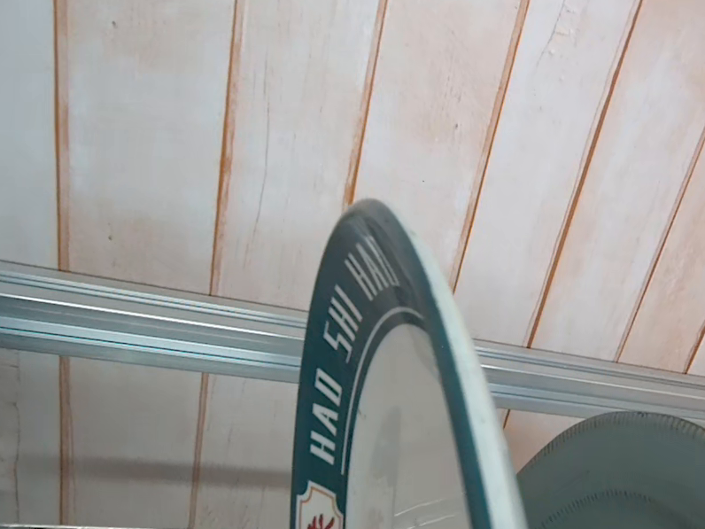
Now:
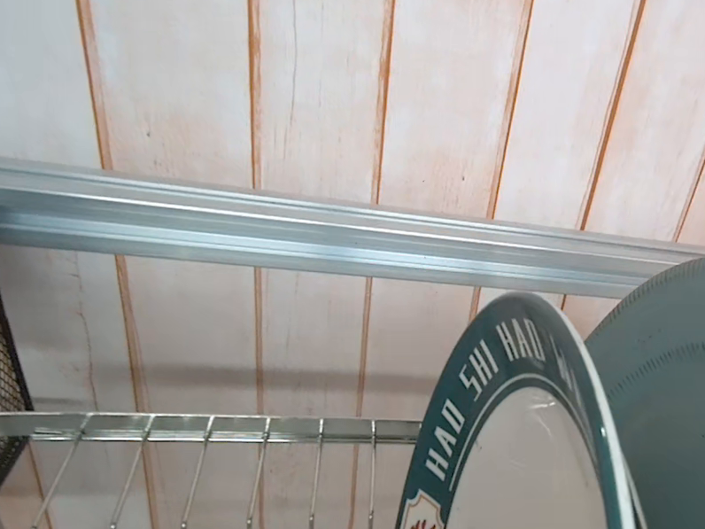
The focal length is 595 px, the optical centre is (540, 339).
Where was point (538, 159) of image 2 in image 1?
[490, 280]
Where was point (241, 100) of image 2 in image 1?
[206, 213]
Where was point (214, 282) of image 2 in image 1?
[159, 379]
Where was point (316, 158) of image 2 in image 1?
[275, 268]
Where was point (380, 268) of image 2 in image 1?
hidden
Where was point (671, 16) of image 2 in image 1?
[617, 165]
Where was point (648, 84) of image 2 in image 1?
[595, 221]
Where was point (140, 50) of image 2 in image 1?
[112, 163]
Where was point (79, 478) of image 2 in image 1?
out of view
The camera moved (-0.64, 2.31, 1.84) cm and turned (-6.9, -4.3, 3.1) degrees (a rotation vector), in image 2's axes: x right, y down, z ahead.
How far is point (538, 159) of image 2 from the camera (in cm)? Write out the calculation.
In image 1: (490, 280)
Lens distortion: small, but non-square pixels can throw off triangulation
Estimated depth ≈ 38.1 cm
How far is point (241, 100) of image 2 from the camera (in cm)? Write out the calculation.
In image 1: (206, 213)
Lens distortion: small, but non-square pixels can throw off triangulation
Estimated depth ≈ 32.3 cm
